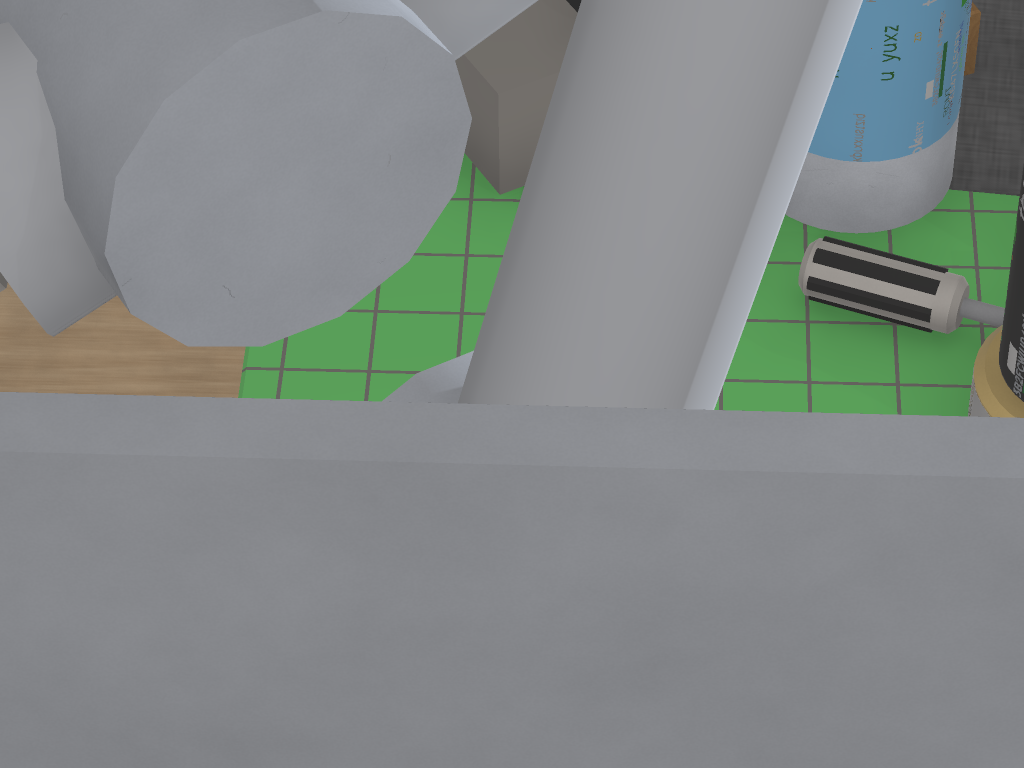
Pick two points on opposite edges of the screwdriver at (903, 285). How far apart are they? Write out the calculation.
Actual size ≈ 2.7 cm
Opposite edges: (894, 322), (911, 259)
Size in pixels = √((911 − 894)² + (322 − 259)²) = 65 px
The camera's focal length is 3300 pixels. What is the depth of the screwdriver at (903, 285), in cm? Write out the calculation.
Depth = focal length × actual size / size in pixels = 3300 × 2.7 / 65 = 137.1 cm
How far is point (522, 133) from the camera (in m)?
1.412
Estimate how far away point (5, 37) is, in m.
0.834
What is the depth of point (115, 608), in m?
0.820
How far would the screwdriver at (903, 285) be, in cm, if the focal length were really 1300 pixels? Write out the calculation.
Depth = focal length × actual size / size in pixels = 1300 × 2.7 / 65 = 54.0 cm
